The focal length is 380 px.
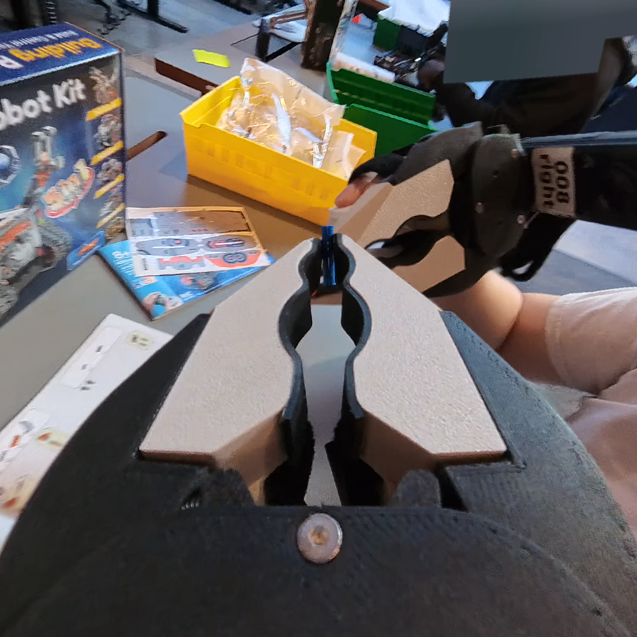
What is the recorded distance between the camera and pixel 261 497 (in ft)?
1.05

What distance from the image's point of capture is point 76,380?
0.37 m

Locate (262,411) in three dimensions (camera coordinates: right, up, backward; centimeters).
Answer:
(-1.0, -1.7, -7.4)

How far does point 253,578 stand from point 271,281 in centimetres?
7.0

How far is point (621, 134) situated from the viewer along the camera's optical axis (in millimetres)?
168

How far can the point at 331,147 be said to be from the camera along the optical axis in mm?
636

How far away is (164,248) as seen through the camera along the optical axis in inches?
19.28

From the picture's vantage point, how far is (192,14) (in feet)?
10.25

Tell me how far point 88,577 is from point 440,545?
45 mm

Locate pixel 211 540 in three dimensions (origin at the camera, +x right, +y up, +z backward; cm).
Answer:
(-1.4, -2.9, -5.4)

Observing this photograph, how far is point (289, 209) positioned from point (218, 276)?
0.19 metres

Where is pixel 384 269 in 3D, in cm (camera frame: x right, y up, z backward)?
(2.0, 1.6, -11.1)

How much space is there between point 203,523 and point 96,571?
1.3 centimetres

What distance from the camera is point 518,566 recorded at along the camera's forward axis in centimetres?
5.1

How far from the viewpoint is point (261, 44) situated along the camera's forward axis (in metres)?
0.97

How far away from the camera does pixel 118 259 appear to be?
1.501 feet

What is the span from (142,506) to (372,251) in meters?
0.18
